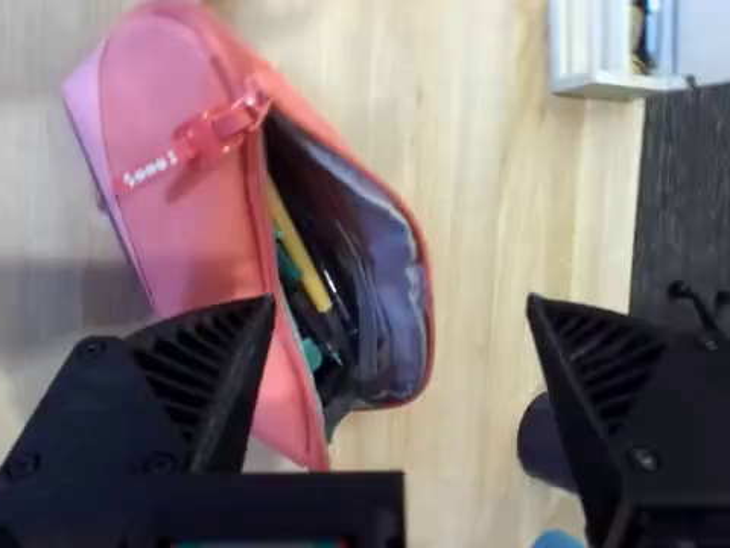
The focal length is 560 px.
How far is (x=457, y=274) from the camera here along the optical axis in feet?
1.31

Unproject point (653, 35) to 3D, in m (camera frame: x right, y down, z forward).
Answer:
(0.243, -0.201, 0.452)

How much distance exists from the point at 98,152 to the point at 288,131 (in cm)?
9.0

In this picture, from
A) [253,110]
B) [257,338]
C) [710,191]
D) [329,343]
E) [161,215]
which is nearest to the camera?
[257,338]

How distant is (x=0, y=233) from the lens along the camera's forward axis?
260 mm

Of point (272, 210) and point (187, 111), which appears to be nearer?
point (187, 111)

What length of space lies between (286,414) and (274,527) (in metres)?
0.16

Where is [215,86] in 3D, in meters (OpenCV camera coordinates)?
(-0.057, -0.072, 0.214)

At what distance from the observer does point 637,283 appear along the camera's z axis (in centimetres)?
201.6

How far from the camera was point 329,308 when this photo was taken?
30.7 cm

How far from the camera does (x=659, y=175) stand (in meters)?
2.05

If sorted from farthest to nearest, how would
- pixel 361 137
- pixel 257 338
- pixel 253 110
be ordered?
pixel 361 137 > pixel 253 110 > pixel 257 338

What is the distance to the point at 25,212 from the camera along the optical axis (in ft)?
0.86

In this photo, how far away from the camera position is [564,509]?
48.2cm

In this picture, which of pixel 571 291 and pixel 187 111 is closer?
pixel 187 111

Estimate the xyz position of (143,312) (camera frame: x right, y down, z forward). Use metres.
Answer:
(-0.113, 0.020, 0.293)

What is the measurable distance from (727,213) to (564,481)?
8.018ft

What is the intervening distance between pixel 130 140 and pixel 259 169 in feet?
0.18

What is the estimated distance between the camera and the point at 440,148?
1.261 ft

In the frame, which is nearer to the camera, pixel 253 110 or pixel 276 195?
pixel 253 110

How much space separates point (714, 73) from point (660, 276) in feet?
6.20

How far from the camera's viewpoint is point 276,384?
252mm

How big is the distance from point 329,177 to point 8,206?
0.477ft
